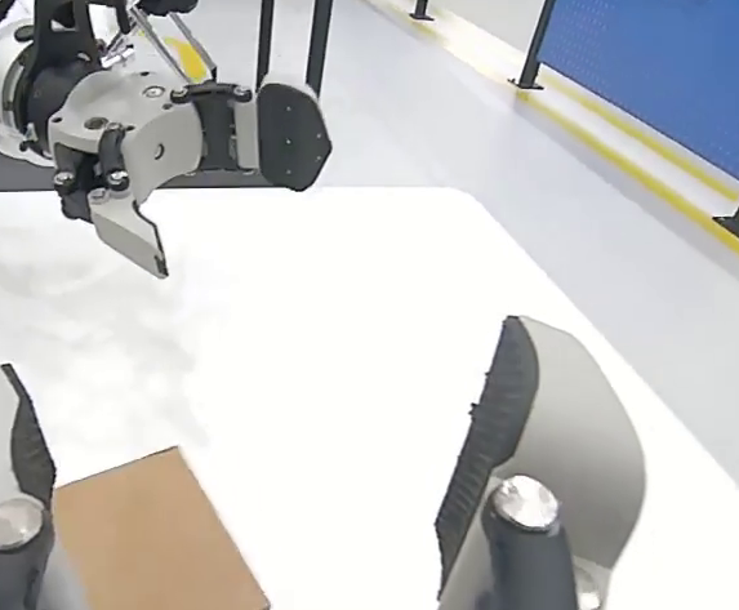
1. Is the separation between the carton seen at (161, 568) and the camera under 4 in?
No
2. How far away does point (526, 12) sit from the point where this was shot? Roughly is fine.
118 in
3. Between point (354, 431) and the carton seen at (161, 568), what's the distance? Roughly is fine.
8 in
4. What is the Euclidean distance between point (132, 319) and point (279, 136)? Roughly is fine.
7 in
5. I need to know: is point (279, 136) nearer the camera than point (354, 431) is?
Yes
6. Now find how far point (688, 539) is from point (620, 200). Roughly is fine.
78 in
